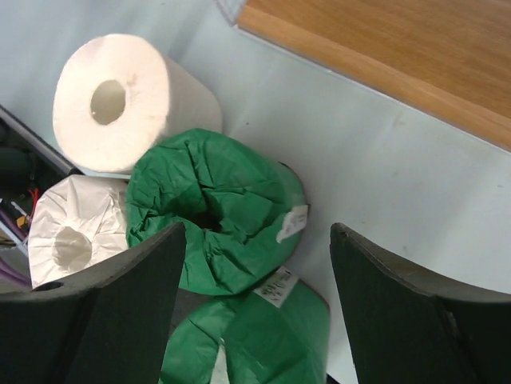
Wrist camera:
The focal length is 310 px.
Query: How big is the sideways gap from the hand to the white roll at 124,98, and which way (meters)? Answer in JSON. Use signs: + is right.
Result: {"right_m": -0.104}
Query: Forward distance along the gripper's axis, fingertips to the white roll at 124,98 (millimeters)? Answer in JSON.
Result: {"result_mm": 132}
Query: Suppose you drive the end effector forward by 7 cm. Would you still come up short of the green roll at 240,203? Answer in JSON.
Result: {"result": false}
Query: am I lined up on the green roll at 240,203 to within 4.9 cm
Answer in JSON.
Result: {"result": true}
